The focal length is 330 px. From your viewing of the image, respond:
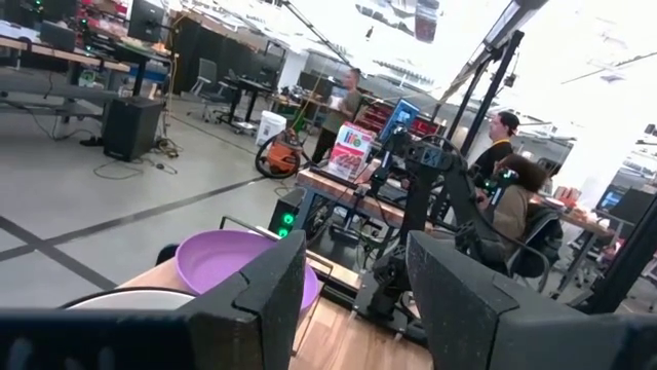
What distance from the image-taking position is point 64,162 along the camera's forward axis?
9.629 ft

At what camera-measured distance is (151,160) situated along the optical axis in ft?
12.304

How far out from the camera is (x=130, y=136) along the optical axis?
3.383 metres

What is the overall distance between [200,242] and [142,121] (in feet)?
11.560

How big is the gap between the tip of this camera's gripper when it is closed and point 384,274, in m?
0.661

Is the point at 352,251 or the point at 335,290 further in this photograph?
the point at 352,251

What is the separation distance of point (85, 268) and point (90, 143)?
2.221m

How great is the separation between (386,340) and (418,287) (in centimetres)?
70.3

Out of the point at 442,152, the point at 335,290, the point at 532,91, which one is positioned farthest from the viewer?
the point at 532,91

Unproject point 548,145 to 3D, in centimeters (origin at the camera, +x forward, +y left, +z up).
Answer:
(493.4, -326.6, 63.3)

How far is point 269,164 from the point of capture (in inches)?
197.63

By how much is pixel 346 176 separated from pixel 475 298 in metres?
2.074

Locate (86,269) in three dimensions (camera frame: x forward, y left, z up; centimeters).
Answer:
(184.6, 137.0, -46.0)

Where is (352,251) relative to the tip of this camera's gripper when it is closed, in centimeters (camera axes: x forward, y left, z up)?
(289.5, -18.8, -55.4)

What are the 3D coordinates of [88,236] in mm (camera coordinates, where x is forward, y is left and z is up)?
(2124, 1562, -317)

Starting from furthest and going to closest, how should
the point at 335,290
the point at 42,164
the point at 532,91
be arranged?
the point at 532,91, the point at 42,164, the point at 335,290

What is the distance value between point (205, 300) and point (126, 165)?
388.9cm

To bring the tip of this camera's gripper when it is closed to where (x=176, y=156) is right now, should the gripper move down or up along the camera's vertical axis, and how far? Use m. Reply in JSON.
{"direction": "up", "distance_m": 0.410}

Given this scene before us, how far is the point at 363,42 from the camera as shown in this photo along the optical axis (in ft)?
17.911

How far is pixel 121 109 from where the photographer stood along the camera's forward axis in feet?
10.899

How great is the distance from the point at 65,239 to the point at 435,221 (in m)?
2.232

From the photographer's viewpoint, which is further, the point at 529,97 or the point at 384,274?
the point at 529,97

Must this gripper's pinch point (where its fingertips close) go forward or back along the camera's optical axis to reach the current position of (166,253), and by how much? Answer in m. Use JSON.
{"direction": "forward", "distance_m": 0.550}

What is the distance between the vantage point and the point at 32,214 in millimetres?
2124

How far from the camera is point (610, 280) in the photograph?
0.636 metres

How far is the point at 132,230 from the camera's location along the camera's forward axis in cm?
236.0

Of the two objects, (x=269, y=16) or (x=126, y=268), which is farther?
(x=269, y=16)
